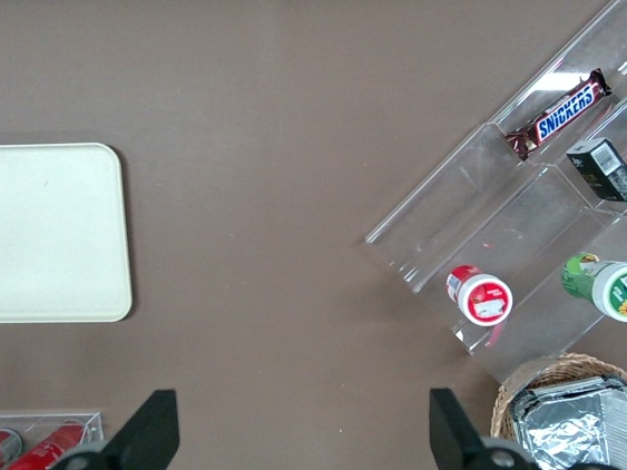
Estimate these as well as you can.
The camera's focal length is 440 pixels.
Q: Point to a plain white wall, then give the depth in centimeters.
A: I don't see any plain white wall in this image.
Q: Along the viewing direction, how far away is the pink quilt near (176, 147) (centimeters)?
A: I can't find the pink quilt in this picture.
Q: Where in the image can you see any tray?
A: (43, 233)
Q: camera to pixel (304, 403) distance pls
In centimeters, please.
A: 65.9 centimetres
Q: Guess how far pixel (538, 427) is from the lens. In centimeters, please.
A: 53.4 centimetres
